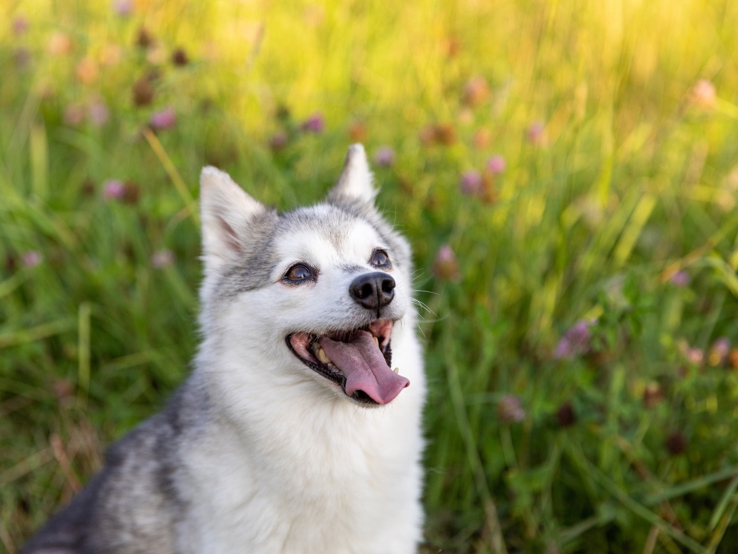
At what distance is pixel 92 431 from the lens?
162 inches

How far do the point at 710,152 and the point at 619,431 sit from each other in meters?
2.89

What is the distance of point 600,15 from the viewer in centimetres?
486

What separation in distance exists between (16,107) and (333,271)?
420 centimetres

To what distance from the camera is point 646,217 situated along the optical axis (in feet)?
16.3

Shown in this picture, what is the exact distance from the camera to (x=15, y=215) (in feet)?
14.9

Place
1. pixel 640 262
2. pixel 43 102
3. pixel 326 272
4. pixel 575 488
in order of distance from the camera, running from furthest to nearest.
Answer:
1. pixel 43 102
2. pixel 640 262
3. pixel 575 488
4. pixel 326 272

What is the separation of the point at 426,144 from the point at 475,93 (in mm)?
397

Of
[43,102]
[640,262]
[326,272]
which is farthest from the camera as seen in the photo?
[43,102]

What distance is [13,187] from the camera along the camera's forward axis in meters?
4.77

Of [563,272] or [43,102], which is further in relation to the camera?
[43,102]

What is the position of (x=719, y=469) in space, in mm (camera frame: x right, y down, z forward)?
(1641, 900, 3439)

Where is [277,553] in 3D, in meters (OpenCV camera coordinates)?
(-0.35, 1.06, 2.77)

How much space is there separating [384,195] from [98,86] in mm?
2895

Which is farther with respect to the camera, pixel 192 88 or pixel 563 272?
pixel 192 88

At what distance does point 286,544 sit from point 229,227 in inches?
55.0

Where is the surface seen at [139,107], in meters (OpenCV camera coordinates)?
(-1.18, -0.87, 3.71)

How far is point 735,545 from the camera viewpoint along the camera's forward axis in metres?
3.32

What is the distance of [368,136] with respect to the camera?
5290 mm

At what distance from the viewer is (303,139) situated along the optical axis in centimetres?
496

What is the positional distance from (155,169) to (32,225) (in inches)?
42.3

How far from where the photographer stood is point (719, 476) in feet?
10.6

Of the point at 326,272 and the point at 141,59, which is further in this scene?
the point at 141,59
